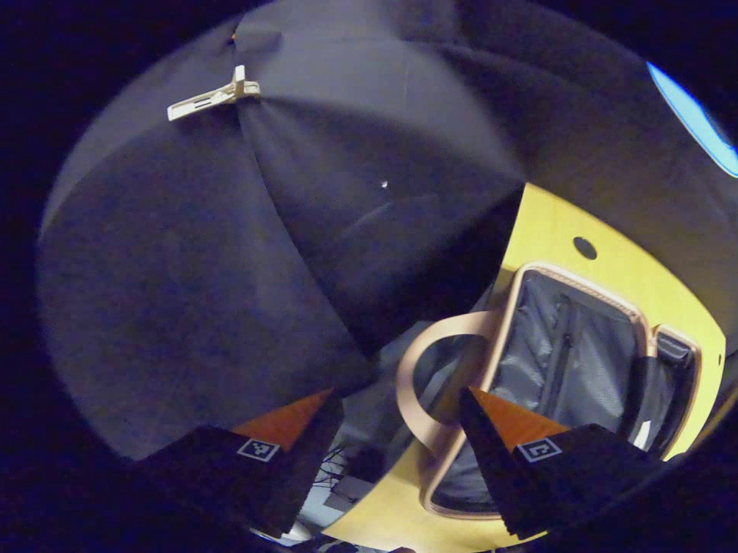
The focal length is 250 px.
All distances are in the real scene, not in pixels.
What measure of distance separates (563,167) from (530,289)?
32.1 cm

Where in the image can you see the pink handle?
(421,384)

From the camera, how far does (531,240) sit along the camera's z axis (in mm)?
346

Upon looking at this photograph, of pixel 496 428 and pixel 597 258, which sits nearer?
pixel 496 428

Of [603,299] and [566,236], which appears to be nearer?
[603,299]

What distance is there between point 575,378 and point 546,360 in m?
0.05

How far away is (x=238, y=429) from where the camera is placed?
7.7cm

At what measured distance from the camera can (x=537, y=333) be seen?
0.20 metres

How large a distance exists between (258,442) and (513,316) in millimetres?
234

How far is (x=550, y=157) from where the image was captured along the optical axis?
31.0 cm

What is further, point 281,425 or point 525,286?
point 525,286

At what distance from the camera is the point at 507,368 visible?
0.18 meters

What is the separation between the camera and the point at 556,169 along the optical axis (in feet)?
1.05

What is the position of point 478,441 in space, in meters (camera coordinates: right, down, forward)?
(0.049, 0.090, 0.083)

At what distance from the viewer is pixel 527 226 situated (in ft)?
1.20

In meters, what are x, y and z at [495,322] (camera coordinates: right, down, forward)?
(0.122, 0.052, 0.213)

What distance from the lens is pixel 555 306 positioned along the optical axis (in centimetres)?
21.1

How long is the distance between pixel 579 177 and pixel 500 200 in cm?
19.3
